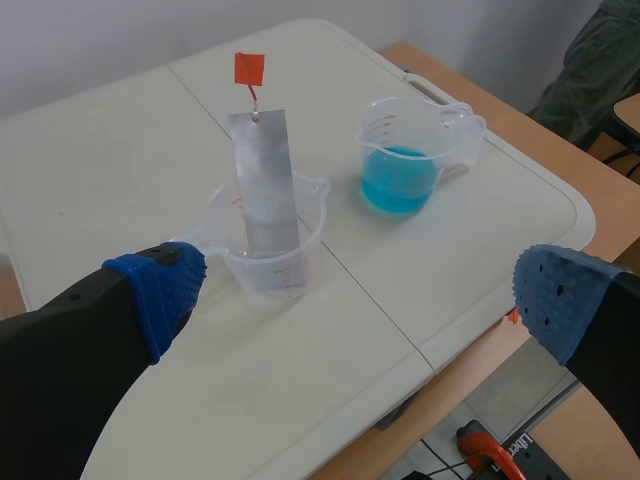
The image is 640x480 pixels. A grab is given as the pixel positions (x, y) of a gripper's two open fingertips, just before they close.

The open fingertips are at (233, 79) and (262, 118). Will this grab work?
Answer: Yes

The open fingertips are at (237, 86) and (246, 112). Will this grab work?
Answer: Yes

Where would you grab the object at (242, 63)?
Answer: [[211, 90], [297, 101]]

